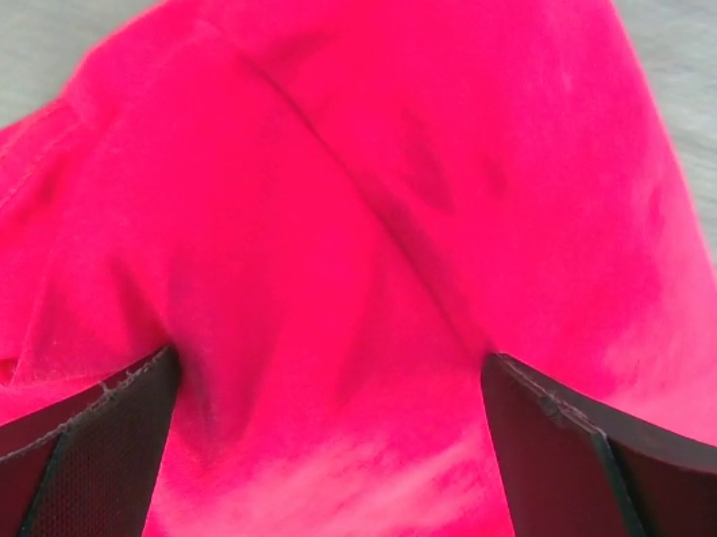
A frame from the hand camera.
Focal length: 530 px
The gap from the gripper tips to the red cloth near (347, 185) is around 5 cm.
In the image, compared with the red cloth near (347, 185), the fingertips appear lower.
